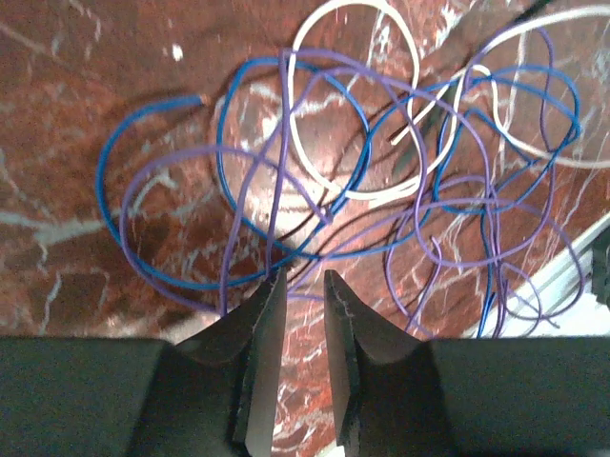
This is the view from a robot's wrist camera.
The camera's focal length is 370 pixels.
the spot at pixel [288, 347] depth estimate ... 17.2 centimeters
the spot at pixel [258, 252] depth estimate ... 15.0 centimeters
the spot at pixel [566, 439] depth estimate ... 2.9 centimeters
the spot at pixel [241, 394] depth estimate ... 6.3 centimeters
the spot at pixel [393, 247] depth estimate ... 18.0 centimeters
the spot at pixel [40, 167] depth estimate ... 10.7 centimeters
